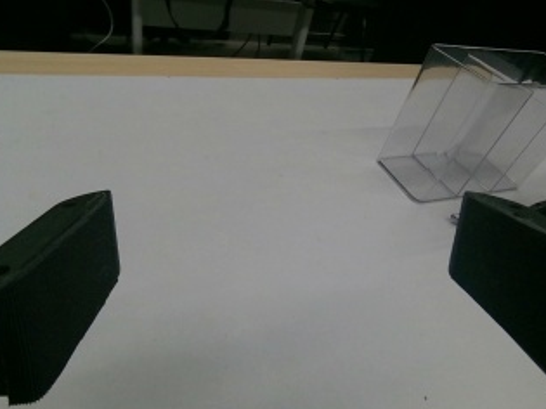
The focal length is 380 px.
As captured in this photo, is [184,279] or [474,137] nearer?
[184,279]

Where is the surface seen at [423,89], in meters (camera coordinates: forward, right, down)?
(0.277, 0.110, -0.084)

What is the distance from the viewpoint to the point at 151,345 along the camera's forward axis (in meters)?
0.172

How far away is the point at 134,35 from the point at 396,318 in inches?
63.36

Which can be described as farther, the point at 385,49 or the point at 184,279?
the point at 385,49

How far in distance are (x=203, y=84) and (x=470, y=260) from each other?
33.7 centimetres

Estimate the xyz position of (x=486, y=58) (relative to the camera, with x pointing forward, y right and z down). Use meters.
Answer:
(0.298, 0.166, -0.115)

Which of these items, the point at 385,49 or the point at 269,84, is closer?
the point at 269,84

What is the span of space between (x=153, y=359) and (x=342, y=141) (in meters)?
0.252

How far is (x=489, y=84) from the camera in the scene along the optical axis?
9.19 inches

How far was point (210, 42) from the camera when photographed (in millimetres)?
2031

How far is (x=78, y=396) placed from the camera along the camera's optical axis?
0.150m

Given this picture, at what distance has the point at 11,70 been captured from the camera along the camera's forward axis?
34.8 cm

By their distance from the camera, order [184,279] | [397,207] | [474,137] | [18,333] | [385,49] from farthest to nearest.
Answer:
[385,49] → [397,207] → [474,137] → [184,279] → [18,333]

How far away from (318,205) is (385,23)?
140.4 centimetres

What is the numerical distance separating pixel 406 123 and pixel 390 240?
0.096 m

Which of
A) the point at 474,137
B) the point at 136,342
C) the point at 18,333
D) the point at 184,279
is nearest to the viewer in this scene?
the point at 18,333

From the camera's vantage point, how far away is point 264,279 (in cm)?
21.5

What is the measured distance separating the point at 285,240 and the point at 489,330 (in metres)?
0.131

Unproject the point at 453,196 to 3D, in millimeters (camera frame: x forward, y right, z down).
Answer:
(314, 148, -6)

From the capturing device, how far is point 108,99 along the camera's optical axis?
1.048 feet

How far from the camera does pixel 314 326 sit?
199 mm

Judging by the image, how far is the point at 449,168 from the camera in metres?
0.280
